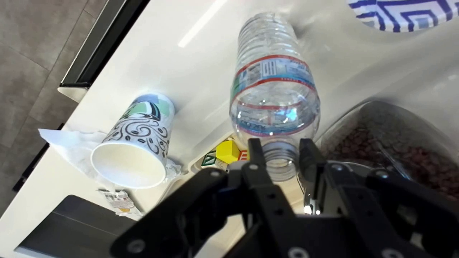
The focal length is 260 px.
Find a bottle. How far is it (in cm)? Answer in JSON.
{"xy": [274, 93], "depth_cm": 18.3}
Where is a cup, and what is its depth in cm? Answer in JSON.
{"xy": [141, 132], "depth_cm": 30.3}
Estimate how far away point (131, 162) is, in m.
0.33
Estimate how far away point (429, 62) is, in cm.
31.2
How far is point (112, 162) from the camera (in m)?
0.32
